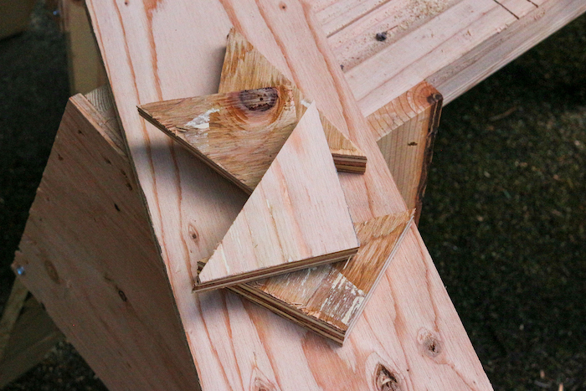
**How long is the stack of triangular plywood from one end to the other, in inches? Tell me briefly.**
15.9 inches or so.

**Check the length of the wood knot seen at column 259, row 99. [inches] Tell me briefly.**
I'd say 2.0 inches.

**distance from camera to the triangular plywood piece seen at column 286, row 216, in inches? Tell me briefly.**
Somewhere near 40.5 inches.

